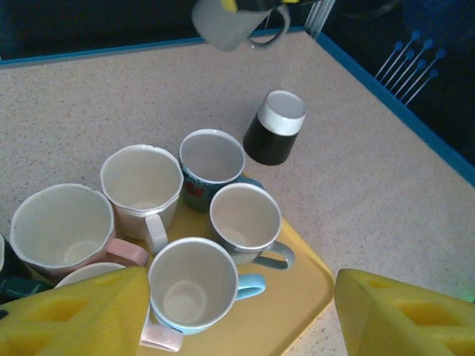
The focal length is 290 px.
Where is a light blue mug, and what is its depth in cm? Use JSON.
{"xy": [195, 285], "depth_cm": 34.7}
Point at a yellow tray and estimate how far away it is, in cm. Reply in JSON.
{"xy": [297, 297], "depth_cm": 37.6}
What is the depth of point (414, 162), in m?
0.596
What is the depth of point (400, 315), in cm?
6.2
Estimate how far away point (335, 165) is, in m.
0.538
